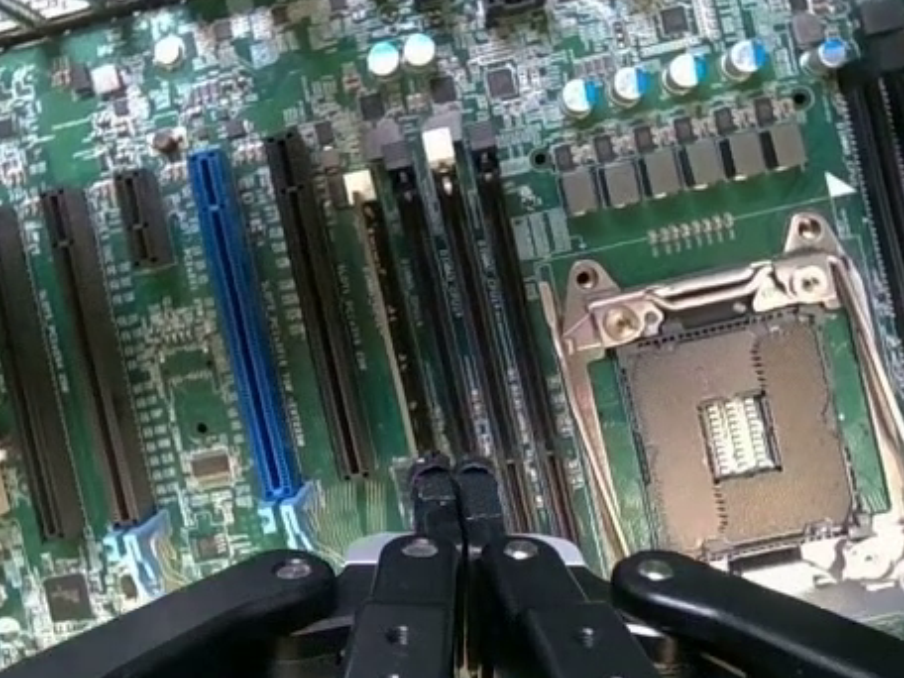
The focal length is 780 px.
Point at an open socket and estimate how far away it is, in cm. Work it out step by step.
Location: (742, 419)
Edges: (587, 457), (891, 381)
Apparent span = sqrt((891 - 587)^2 + (457 - 381)^2) = 313 px
True span: about 7.5 cm
Depth = focal length * true span / apparent span = 780 * 7.5 / 313 = 18.7 cm
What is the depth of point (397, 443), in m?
0.203
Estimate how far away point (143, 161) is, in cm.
20.9
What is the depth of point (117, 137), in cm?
20.9
